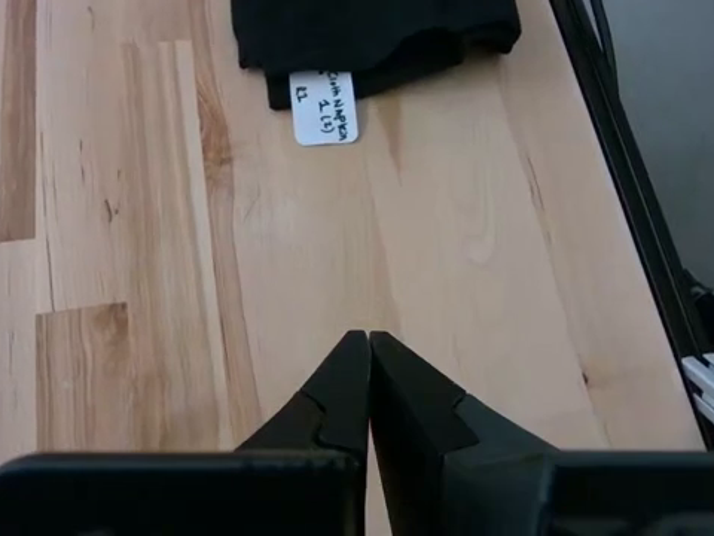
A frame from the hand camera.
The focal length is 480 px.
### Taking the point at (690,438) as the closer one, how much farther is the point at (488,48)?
50 mm

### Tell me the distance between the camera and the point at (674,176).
1281 mm

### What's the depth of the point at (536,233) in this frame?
266 mm

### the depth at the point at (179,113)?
263 mm

